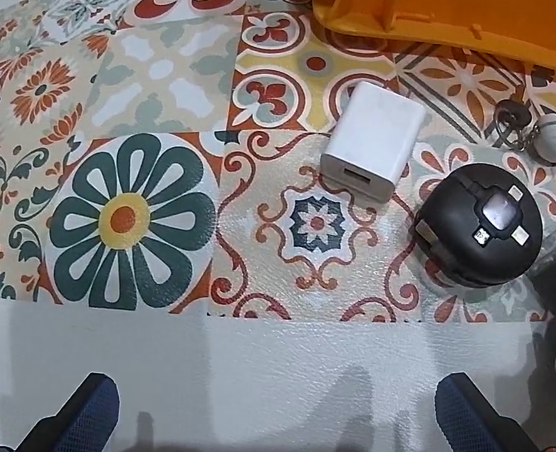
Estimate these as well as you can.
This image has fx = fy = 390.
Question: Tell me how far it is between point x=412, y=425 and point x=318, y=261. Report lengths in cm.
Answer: My estimate is 8.2cm.

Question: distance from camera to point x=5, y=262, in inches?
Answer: 6.9in.

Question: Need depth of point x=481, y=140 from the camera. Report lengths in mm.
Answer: Close to 187mm.

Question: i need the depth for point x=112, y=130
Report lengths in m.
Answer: Depth: 0.200m.

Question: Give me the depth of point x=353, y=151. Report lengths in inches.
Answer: It's 6.3in away.

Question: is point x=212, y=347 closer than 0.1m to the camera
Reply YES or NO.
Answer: NO

